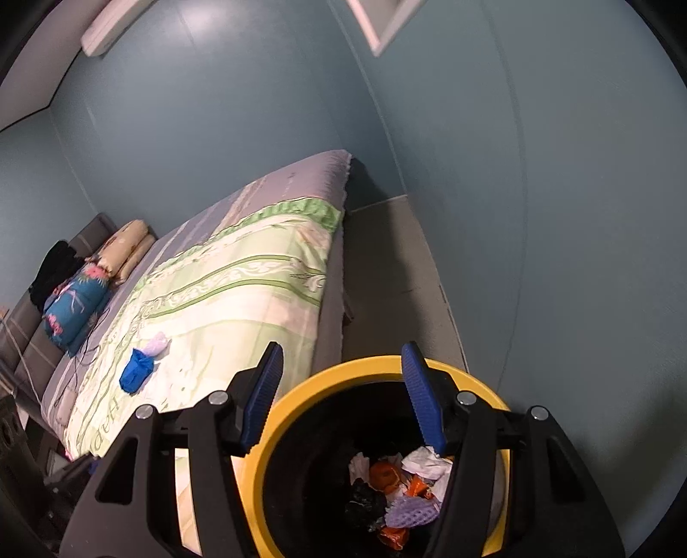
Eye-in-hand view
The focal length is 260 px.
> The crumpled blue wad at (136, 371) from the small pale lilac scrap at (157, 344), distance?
8.7 cm
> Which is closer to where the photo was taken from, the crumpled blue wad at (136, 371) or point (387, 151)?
the crumpled blue wad at (136, 371)
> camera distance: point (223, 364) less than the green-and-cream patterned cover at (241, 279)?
yes
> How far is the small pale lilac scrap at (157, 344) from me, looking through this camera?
47.7 cm
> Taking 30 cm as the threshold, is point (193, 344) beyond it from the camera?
yes
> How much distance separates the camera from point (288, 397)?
25.6 cm
